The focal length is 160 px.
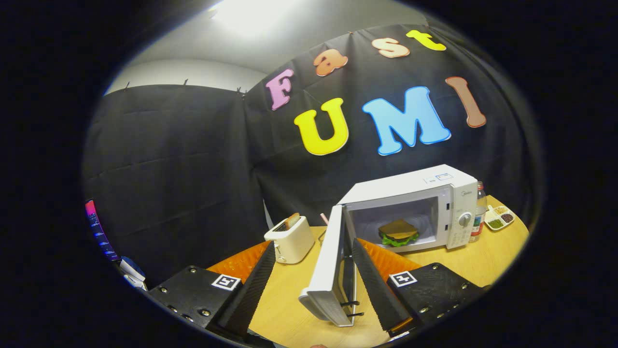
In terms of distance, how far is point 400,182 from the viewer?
463 millimetres

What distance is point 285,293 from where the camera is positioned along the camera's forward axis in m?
0.361

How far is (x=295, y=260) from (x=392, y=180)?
1.634 ft

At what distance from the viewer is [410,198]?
0.340 meters

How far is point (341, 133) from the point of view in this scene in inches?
29.29

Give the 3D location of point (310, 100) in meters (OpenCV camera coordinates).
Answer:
(-0.017, -0.522, 0.797)

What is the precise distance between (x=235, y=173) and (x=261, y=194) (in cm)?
25.4

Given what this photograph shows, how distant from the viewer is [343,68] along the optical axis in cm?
65.0

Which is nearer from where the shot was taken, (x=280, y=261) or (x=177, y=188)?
(x=280, y=261)

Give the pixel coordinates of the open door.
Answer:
(328,266)

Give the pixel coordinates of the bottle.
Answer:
(478,212)

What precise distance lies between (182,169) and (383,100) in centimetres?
112.9

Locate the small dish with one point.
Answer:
(500,217)

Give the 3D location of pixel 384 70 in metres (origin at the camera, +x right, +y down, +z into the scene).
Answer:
(0.349, -0.625, 0.539)

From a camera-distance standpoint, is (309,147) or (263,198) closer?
(309,147)

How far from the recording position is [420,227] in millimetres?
416

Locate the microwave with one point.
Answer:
[434, 203]

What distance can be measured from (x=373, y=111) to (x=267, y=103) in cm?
74.0

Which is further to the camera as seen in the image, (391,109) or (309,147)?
(309,147)

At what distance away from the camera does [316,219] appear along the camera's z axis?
35.97 inches

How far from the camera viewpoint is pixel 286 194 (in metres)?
0.993

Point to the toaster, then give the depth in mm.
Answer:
[289, 239], 523 mm
